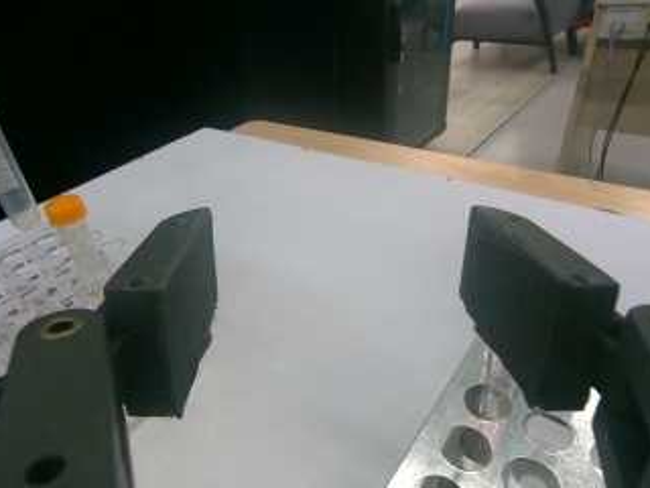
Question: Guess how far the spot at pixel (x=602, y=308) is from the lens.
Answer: 0.072 metres

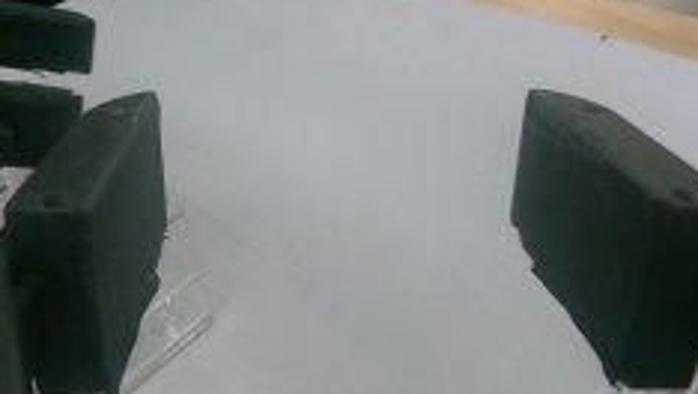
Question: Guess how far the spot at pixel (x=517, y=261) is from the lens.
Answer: 0.316 metres

